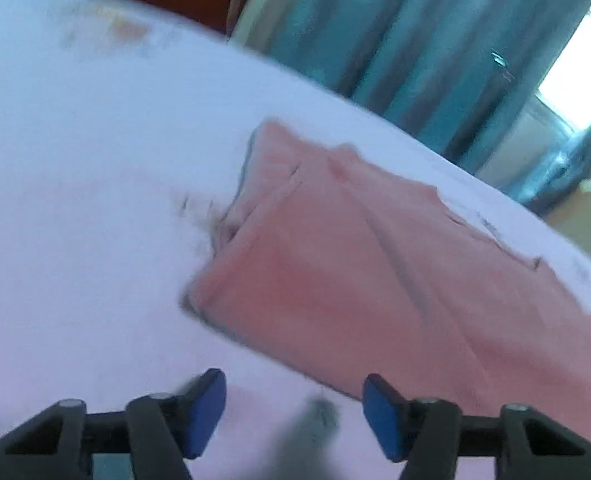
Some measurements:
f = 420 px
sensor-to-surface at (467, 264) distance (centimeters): 34.3
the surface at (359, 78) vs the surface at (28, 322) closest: surface at (28, 322)
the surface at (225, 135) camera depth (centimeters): 33.1
